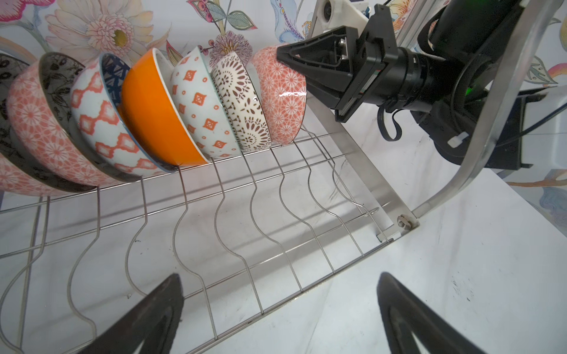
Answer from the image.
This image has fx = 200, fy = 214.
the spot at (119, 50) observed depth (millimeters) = 316
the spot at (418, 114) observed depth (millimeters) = 227
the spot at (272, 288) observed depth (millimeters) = 213
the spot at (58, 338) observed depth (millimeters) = 166
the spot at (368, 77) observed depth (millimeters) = 180
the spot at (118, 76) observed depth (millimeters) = 194
